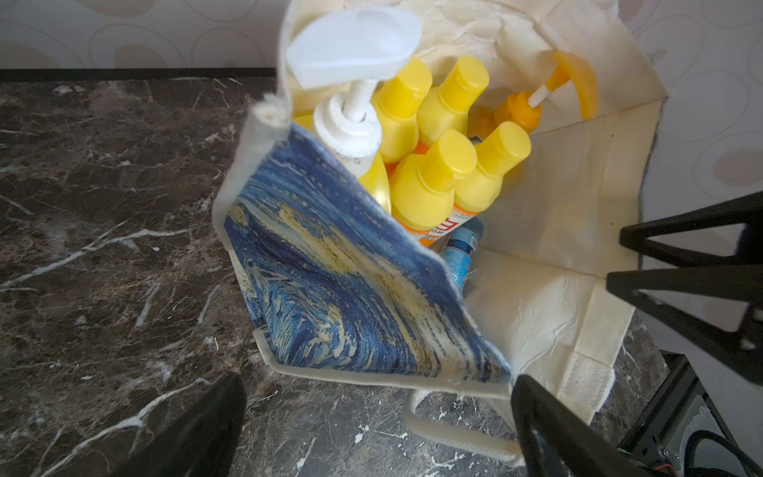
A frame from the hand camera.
> how to center the jaws on the big yellow bottle at pixel (425, 177)? left or right, up or down, how much
Answer in mm.
right: 30 mm, then up: 43 mm
> sideways offset the small bottle at pixel (457, 252) vs gripper
Answer in mm.
right: 110 mm
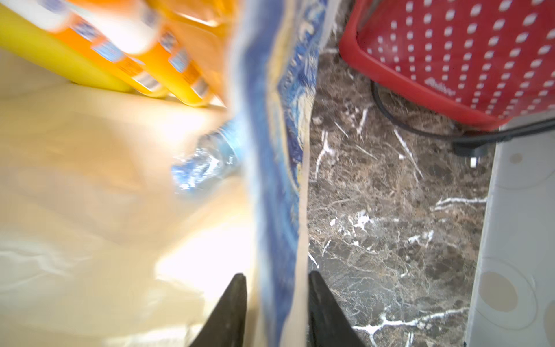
> how to center the jaws on the big yellow bottle at pixel (131, 24)? left or right, up or down, how much
Answer in mm.
left: 89 mm, then up: 110 mm
